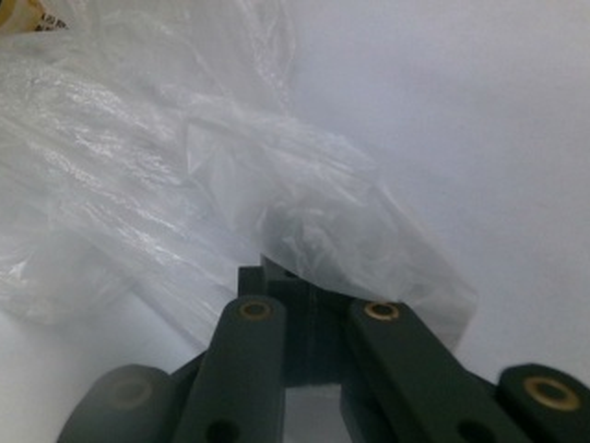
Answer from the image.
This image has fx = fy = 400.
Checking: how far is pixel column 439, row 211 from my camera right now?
Roughly 124 mm.

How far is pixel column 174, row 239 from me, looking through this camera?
About 118 mm.

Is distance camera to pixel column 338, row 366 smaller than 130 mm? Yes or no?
yes

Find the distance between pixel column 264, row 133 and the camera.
Depth: 120 mm.

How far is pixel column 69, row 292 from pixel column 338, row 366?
About 87 mm, straight-line.

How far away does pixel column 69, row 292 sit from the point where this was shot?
About 117 mm.

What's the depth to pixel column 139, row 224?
Depth: 122 mm.

